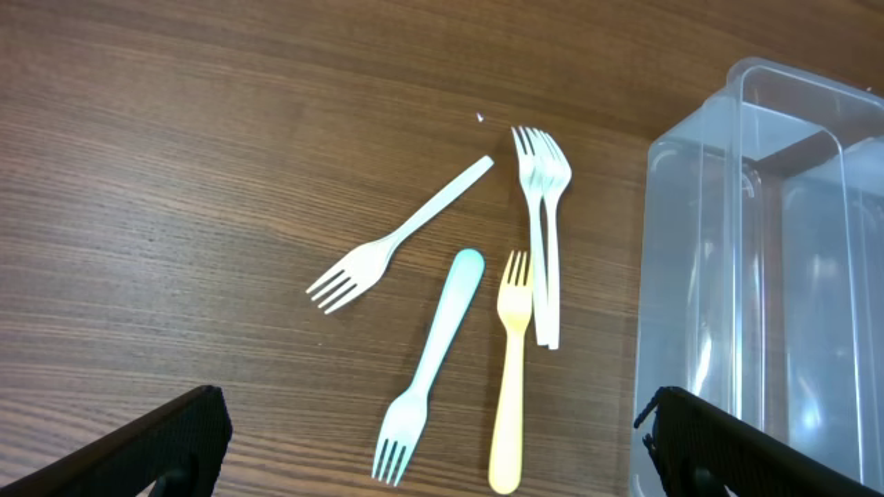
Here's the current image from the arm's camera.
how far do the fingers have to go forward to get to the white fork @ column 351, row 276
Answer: 0.188 m or so.
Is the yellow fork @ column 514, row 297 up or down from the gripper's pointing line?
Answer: In the gripper frame, the vertical direction toward the yellow fork @ column 514, row 297 is down.
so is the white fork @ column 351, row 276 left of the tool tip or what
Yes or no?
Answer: yes
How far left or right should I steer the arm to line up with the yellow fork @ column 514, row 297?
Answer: 0.051 m to the right to line up with the yellow fork @ column 514, row 297.
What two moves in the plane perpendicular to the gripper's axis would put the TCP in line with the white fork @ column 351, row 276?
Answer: In gripper coordinates, pointing the fingers straight at the white fork @ column 351, row 276 calls for a shift of 0.060 m to the left and 0.075 m down.
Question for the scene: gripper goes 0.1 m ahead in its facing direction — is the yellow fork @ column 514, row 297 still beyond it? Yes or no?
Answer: yes
